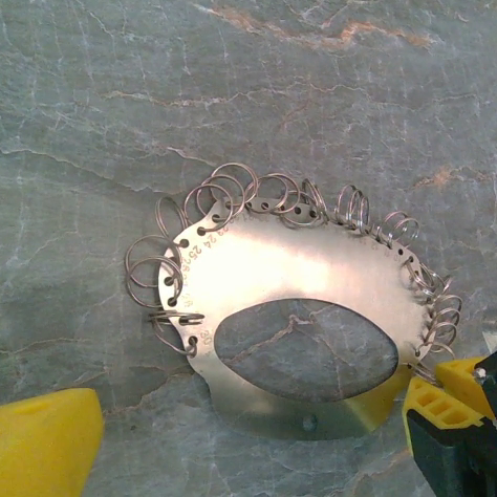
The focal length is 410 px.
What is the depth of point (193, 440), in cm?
18.0
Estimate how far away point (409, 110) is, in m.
0.28
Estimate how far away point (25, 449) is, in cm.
7.0
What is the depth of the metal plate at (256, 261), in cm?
20.6
